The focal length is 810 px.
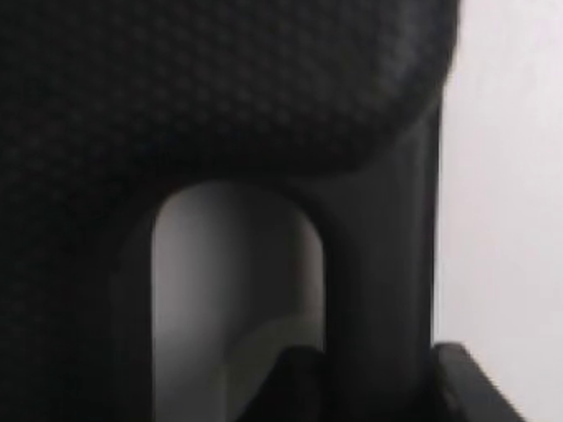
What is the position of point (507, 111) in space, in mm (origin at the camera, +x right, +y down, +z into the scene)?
(37, -16, 130)

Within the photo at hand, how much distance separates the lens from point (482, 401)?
0.095m

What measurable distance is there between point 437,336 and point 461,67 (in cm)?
4.5

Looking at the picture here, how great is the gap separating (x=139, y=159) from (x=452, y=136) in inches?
2.48

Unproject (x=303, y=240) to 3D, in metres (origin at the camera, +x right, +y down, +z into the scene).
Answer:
(0.004, 0.005, 0.134)

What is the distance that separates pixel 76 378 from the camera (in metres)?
0.090

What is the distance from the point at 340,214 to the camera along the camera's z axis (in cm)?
9.6

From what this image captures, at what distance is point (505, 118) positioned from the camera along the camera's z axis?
0.428 ft

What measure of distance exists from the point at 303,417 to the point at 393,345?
0.014m

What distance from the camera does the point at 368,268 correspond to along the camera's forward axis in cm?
9.7

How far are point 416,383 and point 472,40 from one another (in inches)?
2.28

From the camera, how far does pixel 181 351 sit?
5.40 inches

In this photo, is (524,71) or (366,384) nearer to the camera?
(366,384)

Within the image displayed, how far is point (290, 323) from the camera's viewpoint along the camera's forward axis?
0.447 feet

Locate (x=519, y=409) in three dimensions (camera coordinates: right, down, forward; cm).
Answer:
(4.2, 3.5, 14.0)

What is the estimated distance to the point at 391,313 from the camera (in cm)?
9.8

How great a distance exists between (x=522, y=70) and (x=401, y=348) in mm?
55

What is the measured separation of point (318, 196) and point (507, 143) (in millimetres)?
50

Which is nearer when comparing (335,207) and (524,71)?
(335,207)

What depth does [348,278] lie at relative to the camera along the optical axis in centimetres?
9.7
